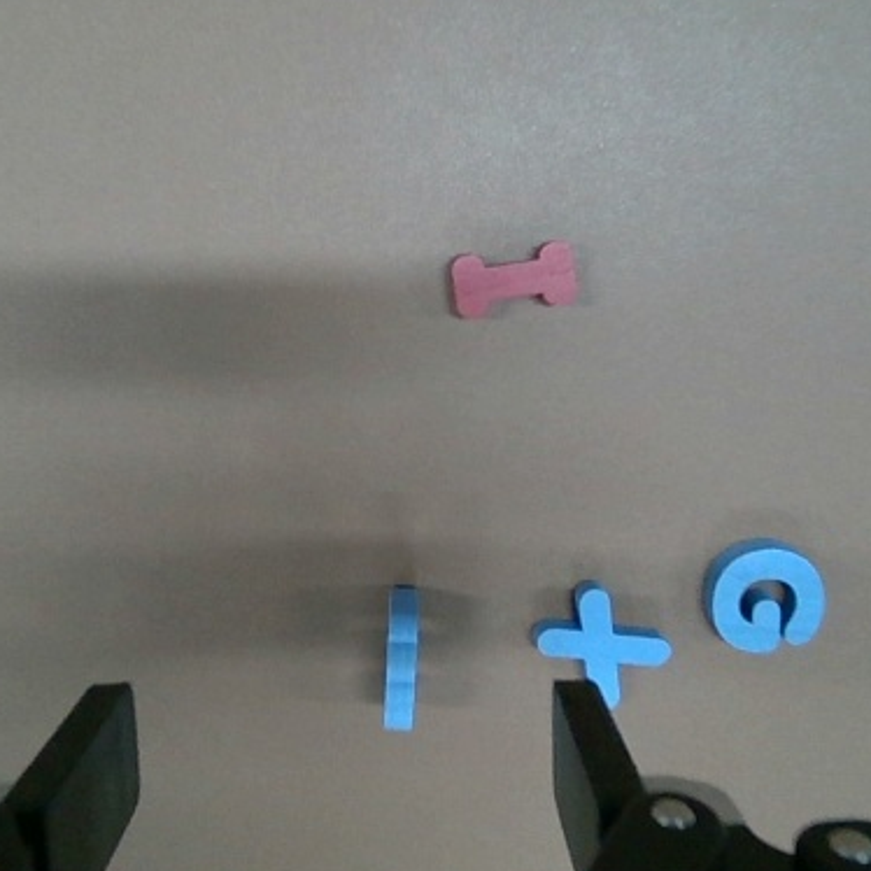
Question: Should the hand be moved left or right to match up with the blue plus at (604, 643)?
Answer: right

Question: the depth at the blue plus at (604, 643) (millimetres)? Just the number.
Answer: 254

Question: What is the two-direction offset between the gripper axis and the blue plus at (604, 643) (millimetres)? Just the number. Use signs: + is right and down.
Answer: 68, 24

